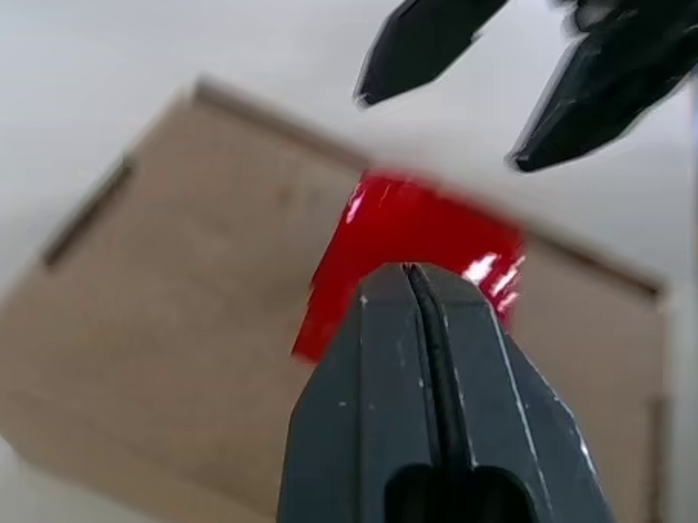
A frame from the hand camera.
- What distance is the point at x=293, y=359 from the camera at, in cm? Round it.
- The point at x=293, y=359 sits about 13 cm away.
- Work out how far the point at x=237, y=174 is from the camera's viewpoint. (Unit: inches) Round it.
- Its depth is about 6 in.
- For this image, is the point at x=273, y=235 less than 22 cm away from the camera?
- yes
